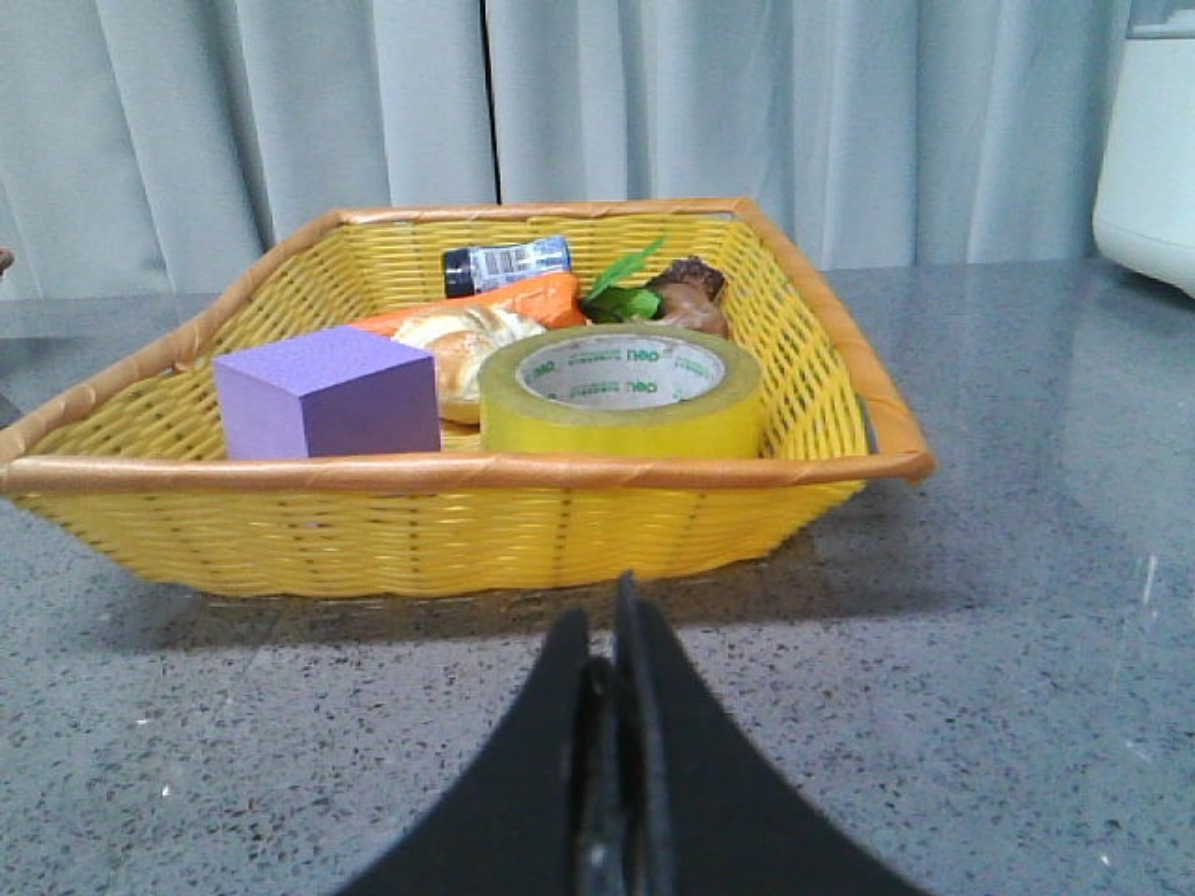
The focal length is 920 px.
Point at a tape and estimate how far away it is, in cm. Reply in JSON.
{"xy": [637, 391], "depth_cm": 40.3}
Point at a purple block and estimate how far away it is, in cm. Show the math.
Location: (342, 391)
Edge pixels: (218, 396), (433, 386)
Apparent size = √((433 - 218)² + (396 - 386)²) = 215 px
True size ≈ 8.1 cm
Depth = focal length × true size / apparent size = 920 × 8.1 / 215 = 34.7 cm
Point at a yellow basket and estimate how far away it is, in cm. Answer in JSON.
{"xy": [206, 536], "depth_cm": 29.4}
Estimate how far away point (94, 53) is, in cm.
71.5
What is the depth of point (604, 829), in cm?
8.9
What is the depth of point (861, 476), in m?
0.27
